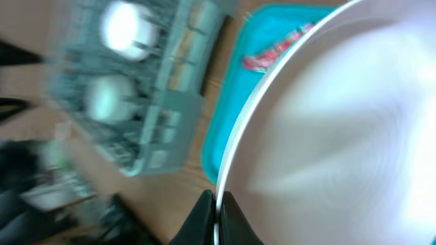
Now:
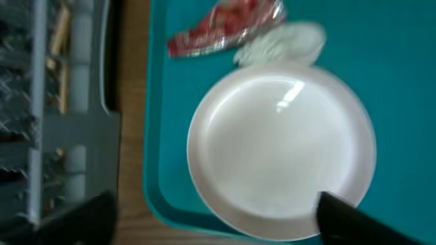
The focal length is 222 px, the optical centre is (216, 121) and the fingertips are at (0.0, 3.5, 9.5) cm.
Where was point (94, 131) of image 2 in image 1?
[186, 105]
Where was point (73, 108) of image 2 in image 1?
[178, 88]
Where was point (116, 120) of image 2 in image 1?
[200, 101]
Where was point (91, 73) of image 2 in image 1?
[194, 70]
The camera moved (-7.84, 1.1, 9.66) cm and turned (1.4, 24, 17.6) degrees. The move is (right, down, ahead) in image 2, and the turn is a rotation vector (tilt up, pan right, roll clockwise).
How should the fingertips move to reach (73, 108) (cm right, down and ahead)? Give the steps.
In image 1: (178, 88)
Lens distortion: small, but the shift is too small to rely on once the turn is undone
Depth ≈ 22.2 cm
Right of the camera ≈ -14.5 cm
Down from the camera ≈ -1.3 cm
From the fingertips = (right, down, depth) - fingertips = (-14.5, -1.3, 22.2) - (0.0, 3.5, 9.5) = (-14.5, -4.8, 12.7) cm
Would the fingertips close on that exact spot? no
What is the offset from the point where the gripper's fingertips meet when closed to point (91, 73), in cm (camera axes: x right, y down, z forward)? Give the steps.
In image 1: (194, 70)
Lens distortion: small
With the camera's turn undone = (194, 70) rotated by (-1.4, -24, -17.6) degrees = (75, 94)
Disparity in y = 94 - 73 = 21 px
Pixels from centre = 94 - 121 = -27 px
Depth = (focal length * move down - pixels from centre * move ahead) / disparity = (222 * 1.1 - (-27) * 9.66) / 21 = (244.2 - (-260.82)) / 21 = 505.02 / 21 = 24.0 cm
Right of the camera = (x - centre x) * depth / focal length = (91 - 216) * 24.0 / 222 = -13.5 cm
Down from the camera = (y - centre y) * depth / focal length = (73 - 121) * 24.0 / 222 = -5.2 cm
From the fingertips = (right, down, depth) - fingertips = (-13.5, -5.2, 24.0) - (0.0, 3.5, 9.5) = (-13.5, -8.7, 14.5) cm
Would the fingertips close on that exact spot? no
